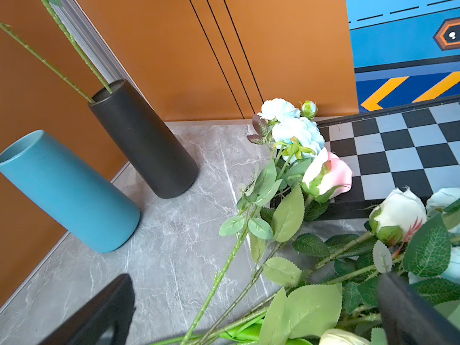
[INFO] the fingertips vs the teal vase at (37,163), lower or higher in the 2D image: lower
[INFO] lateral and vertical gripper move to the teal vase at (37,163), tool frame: left 303 millimeters and down 87 millimeters
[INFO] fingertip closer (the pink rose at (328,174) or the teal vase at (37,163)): the pink rose
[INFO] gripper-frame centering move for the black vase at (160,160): left 169 millimeters and down 130 millimeters
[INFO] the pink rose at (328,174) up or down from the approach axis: down
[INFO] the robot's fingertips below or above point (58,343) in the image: above
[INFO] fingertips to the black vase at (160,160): 382 millimeters
